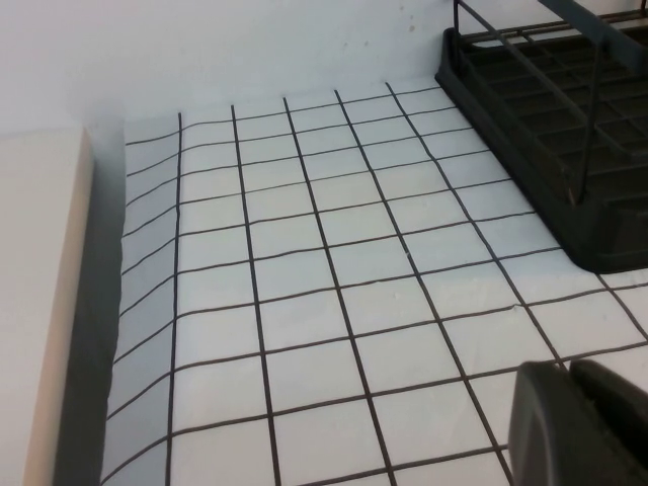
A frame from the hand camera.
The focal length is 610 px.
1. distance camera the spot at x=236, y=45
53.5 cm.
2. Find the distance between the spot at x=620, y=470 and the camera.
7.7 cm.
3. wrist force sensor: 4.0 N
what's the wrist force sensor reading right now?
4.0 N
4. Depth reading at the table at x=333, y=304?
34.9 cm.
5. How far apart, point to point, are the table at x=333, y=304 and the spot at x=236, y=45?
29.1 cm.
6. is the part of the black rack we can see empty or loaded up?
it looks empty
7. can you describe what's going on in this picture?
a white surface with a black grid pattern fills most of the view, with nothing sitting on its open middle area. a black wire rack stands at the upper right and a pale wall runs along the back. part of a dark gripper pokes in at the bottom right, and there's a whitish slab-like thing along the left edge.
